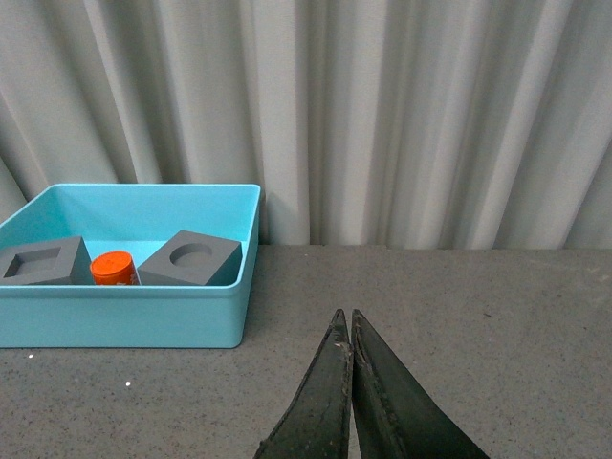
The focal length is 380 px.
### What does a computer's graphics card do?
It processes and produces the images shown on the screen.

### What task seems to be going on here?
Probably picking up or sorting parts in a bin.

### How much depth separates point (356, 376) from point (337, 107)?
45.1 centimetres

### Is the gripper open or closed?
Closed, or very nearly.

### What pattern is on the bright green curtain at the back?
The curtain is plain pale grey, not green.

### Which is farther out, point (589, 220) or the box at (125, 320)?
point (589, 220)

### How far does the camera sit from point (301, 111)?
50.9 centimetres

